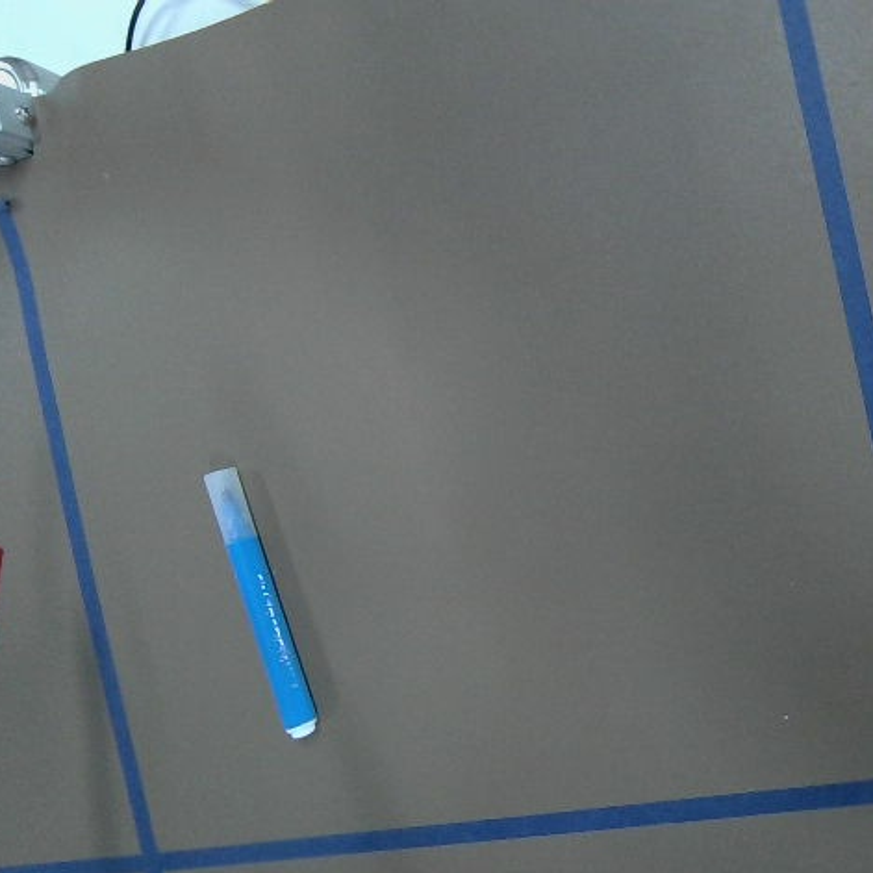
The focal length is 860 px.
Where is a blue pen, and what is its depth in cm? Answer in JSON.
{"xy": [247, 556], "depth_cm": 41.0}
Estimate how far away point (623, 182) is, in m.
0.36
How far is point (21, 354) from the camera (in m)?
0.45
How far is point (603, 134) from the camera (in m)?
0.37
